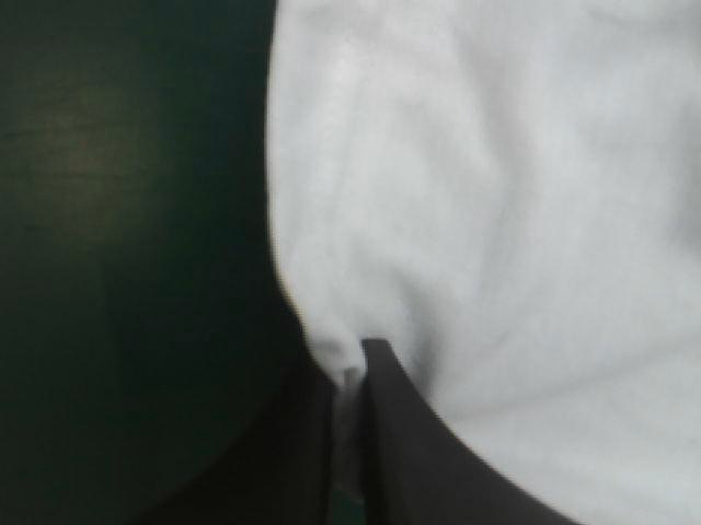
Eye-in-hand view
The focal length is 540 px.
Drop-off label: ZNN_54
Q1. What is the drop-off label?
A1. The drop-off label is ZNN_54.

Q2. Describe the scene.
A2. A piece of white, wrinkled fabric fills most of the right side of the view, over a dark green surface. Dark gripper fingers reach in from the bottom edge, at a gathered corner of the cloth. The image is blurry and the left side is dim.

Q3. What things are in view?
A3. White fabric, a dark green surface, dark gripper fingers

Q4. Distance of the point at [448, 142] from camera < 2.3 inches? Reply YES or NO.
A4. NO

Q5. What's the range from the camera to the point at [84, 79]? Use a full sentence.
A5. Along the camera's viewing axis, the point at [84, 79] is 3.7 inches out.

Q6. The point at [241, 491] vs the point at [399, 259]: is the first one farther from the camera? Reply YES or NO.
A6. NO

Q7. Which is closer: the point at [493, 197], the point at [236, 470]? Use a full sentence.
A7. In this photo, of the point at [493, 197] and the point at [236, 470], the one closer to the camera is the point at [236, 470].

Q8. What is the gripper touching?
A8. White fabric

